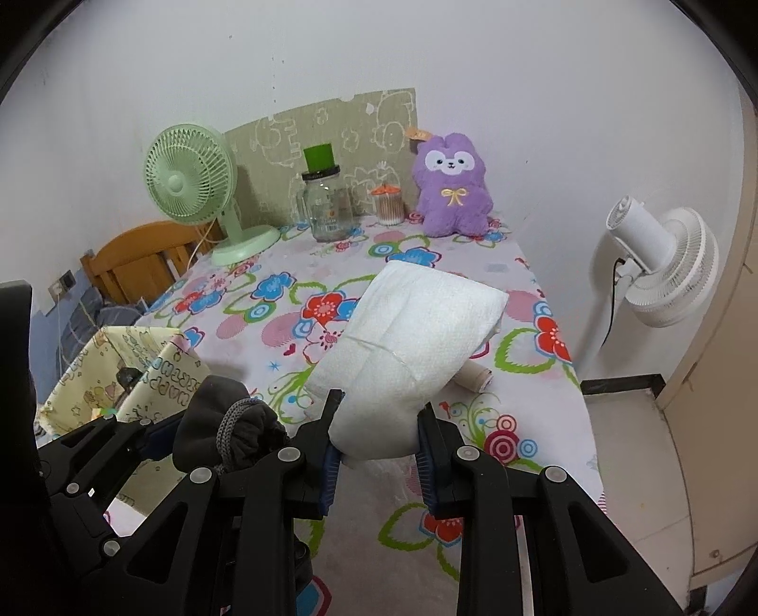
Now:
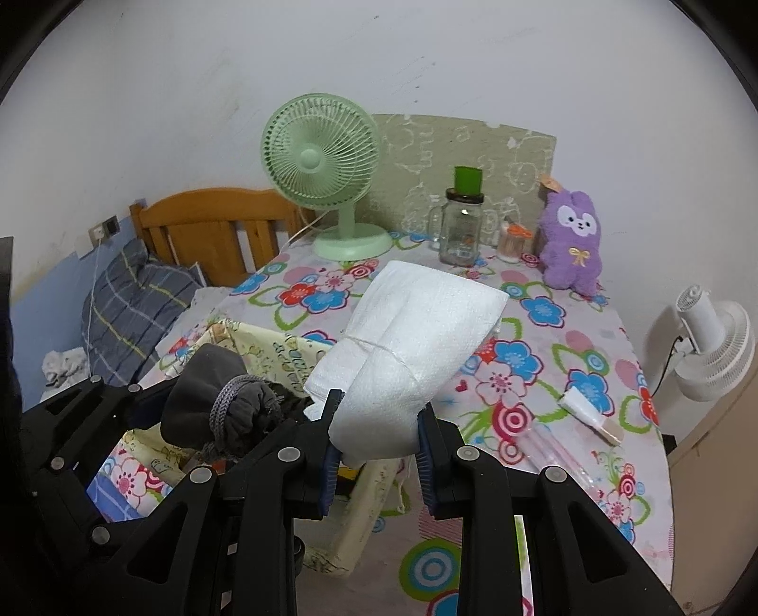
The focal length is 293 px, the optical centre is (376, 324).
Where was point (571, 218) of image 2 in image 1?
[440, 161]
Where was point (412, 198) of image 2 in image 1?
[293, 190]
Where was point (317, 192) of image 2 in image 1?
[189, 209]
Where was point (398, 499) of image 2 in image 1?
hidden
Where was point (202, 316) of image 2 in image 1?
hidden
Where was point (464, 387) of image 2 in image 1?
[292, 351]
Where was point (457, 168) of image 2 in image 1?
[306, 149]
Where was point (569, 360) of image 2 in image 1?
hidden
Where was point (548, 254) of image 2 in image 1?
[421, 203]
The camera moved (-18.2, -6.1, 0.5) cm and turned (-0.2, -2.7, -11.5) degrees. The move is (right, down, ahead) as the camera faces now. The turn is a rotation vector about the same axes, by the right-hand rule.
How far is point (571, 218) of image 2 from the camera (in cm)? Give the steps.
Match in image 1: (440, 161)
Lens distortion: too large to triangulate
Depth ≈ 44.4 cm
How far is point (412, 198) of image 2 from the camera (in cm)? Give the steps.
Match in image 1: (293, 190)
Lens distortion: too large to triangulate
Depth ≈ 62.5 cm
